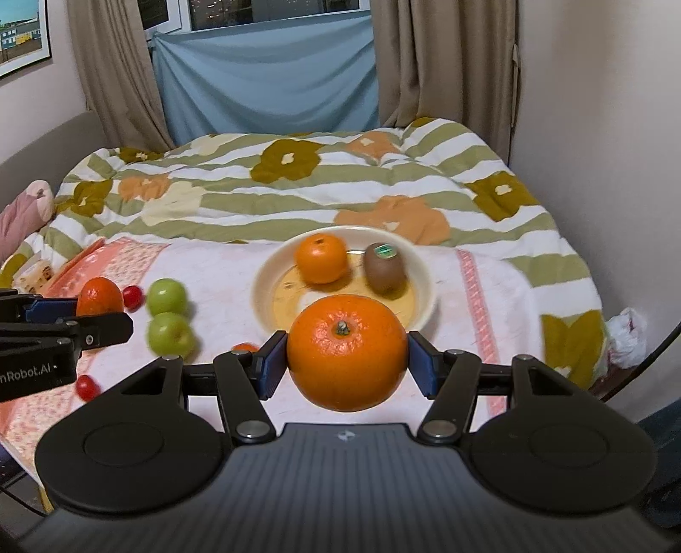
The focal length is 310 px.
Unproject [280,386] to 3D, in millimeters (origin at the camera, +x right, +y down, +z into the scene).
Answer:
(-60, 117, 279)

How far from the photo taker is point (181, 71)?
1.28 meters

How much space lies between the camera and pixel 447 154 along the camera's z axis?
3.368 feet

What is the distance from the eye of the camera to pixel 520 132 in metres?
1.18

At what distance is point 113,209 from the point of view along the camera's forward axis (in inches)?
36.89

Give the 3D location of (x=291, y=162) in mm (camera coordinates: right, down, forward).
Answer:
(-174, -325, 999)

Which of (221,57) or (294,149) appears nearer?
(294,149)

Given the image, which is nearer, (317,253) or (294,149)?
(317,253)

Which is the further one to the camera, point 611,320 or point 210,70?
point 210,70

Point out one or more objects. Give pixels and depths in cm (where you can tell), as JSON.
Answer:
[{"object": "small mandarin", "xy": [244, 347]}, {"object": "pink cushion", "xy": [21, 213]}, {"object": "wall", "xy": [596, 128], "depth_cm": 67.6}, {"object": "pink-and-white cloth", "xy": [221, 264], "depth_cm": 42.0}, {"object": "large orange", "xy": [347, 352], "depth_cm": 11.6}, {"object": "kiwi", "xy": [384, 267], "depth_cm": 34.0}]

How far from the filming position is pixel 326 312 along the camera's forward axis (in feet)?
0.42

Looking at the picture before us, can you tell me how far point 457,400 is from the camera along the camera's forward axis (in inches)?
2.69

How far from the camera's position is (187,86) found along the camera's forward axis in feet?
4.42

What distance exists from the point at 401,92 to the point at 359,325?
1235 mm

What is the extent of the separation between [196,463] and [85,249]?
0.61 m

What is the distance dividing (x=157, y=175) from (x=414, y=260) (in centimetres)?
115.3

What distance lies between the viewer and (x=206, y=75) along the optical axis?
1.32 m

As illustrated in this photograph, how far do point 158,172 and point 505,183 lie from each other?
51.56 inches
